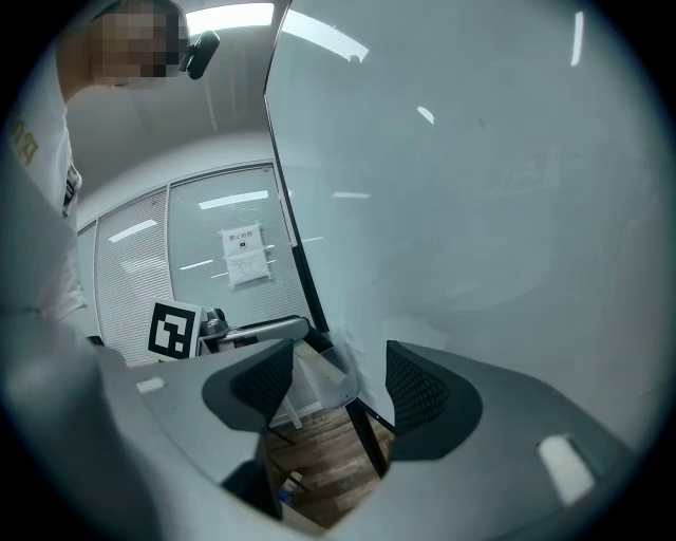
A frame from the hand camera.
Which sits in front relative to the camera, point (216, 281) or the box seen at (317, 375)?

Of point (216, 281) and the box seen at (317, 375), the shallower in depth is the box seen at (317, 375).

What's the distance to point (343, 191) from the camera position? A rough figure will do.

Looking through the camera, point (343, 191) is about 0.14 m away.

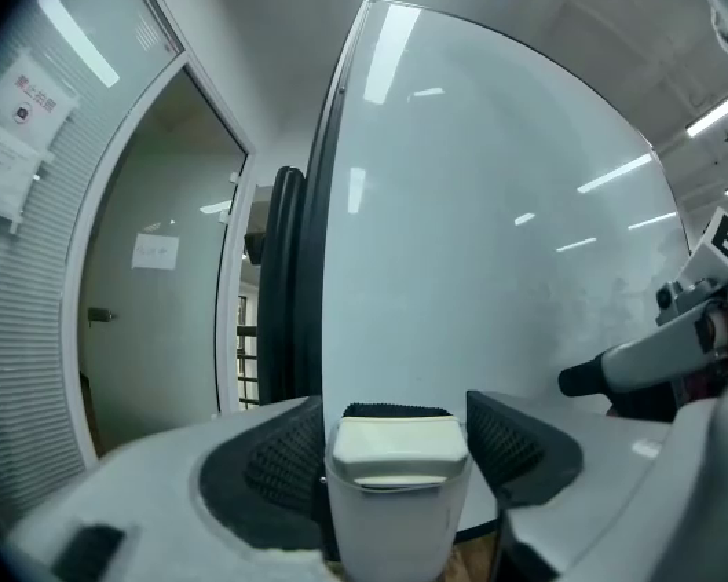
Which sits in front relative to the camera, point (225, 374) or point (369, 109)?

Of point (225, 374) and point (369, 109), the shallower in depth is point (369, 109).

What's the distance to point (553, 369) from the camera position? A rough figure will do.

Looking through the camera, point (553, 369) is about 0.13 m away.

